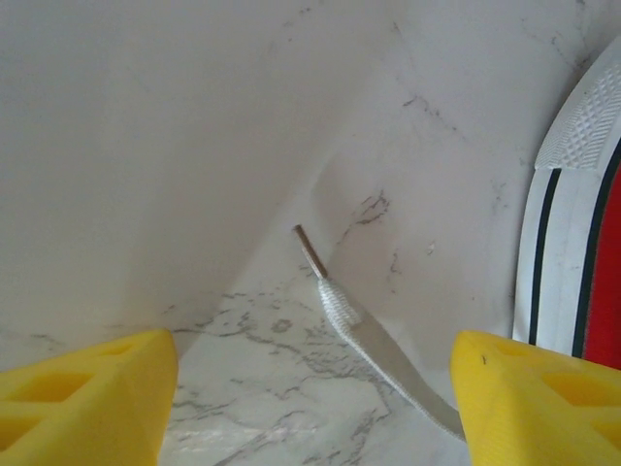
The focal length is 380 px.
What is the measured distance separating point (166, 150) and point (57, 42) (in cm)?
3.0

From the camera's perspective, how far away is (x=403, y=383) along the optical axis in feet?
0.421

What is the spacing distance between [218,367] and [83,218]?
0.049m

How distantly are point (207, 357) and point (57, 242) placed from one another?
0.146 ft

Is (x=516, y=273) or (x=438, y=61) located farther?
(x=516, y=273)

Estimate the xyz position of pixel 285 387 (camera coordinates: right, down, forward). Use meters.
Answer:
(-0.007, 0.045, 0.109)

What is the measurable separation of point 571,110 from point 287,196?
115mm

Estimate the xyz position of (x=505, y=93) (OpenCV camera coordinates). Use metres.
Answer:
(0.073, -0.051, 0.140)

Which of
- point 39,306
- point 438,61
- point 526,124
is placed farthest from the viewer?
point 526,124

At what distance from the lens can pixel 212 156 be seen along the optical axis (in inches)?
3.72

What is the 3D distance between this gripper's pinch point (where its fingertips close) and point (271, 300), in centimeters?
1.8

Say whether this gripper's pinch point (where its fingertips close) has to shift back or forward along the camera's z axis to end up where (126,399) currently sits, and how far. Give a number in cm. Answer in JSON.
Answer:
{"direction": "back", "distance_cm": 2.3}

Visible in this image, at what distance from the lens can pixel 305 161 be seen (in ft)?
0.348

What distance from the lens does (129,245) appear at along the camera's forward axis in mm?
88

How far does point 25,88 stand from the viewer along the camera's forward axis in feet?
0.252

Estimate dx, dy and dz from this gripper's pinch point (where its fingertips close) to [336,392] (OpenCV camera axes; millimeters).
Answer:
(7, 20, 21)

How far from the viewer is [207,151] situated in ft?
0.308

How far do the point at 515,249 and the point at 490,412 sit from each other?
0.300 feet

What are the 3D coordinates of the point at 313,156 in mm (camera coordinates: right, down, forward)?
(1, -21, 107)

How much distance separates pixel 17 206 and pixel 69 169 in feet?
0.040

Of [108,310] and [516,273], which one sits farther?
[516,273]

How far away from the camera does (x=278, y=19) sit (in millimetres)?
99

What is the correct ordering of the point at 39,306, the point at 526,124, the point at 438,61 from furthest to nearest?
the point at 526,124
the point at 438,61
the point at 39,306

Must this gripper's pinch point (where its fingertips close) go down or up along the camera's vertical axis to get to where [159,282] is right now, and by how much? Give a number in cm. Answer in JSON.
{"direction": "up", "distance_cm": 1.7}

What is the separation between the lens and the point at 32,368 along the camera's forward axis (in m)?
0.072

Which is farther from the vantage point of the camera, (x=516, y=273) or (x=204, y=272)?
(x=516, y=273)

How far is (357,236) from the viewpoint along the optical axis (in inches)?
4.55
